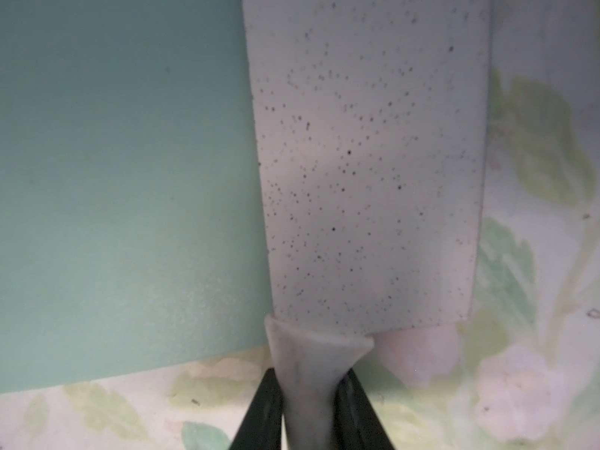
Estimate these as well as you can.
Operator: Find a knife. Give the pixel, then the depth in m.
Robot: (367, 175), 0.08 m
